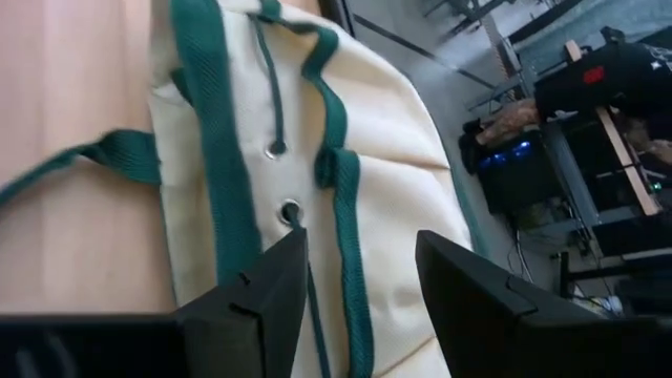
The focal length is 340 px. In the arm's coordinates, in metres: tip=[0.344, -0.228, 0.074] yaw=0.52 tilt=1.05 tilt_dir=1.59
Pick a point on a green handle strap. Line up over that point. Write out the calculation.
Green handle strap: pixel (124, 150)
Going straight down, the gripper lands at: (235, 294)
Offset right in the picture ~ -0.067 m
Offset up in the picture ~ 0.051 m
Picture right, in the arm's axes = (cos(yaw), sin(yaw)) = (cos(0.52), sin(0.52)) = (0.868, 0.497)
Picture up, in the arm's axes = (-sin(yaw), cos(yaw)) = (-0.497, 0.868)
Move = offset right * picture right + offset up * picture up = -0.067 * (0.868, 0.497) + 0.051 * (-0.497, 0.868) = (-0.084, 0.011) m
New position = tip + move = (0.344, -0.228) + (-0.084, 0.011) = (0.260, -0.217) m
Length of the move = sqrt((-0.084)**2 + 0.011**2) = 0.085 m
Lined up already (within 0.02 m)? 0.085 >= 0.02, so no
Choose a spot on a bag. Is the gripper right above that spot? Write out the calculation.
Bag: pixel (292, 124)
Going straight down, the gripper lands at: (235, 294)
Offset right in the picture ~ -0.012 m (as if seen from straight overhead; perspective puts the point's pixel right of the landing spot)
Offset up in the picture ~ 0.066 m
Picture right, in the arm's axes = (cos(yaw), sin(yaw)) = (cos(0.52), sin(0.52)) = (0.868, 0.497)
Picture up, in the arm's axes = (-sin(yaw), cos(yaw)) = (-0.497, 0.868)
Move = offset right * picture right + offset up * picture up = -0.012 * (0.868, 0.497) + 0.066 * (-0.497, 0.868) = (-0.043, 0.051) m
New position = tip + move = (0.344, -0.228) + (-0.043, 0.051) = (0.301, -0.177) m
Length of the move = sqrt((-0.043)**2 + 0.051**2) = 0.067 m
Lined up (within 0.02 m)? 0.067 >= 0.02, so no
